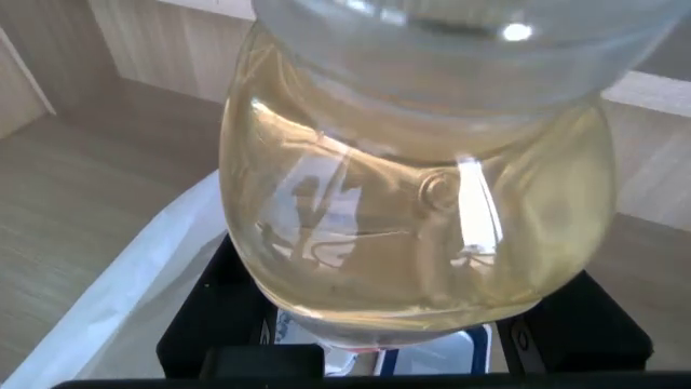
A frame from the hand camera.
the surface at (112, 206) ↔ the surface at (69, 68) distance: 294 mm
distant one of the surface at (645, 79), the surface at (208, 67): the surface at (208, 67)
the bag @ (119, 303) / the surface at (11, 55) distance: 506 mm
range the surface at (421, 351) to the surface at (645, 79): 277 mm
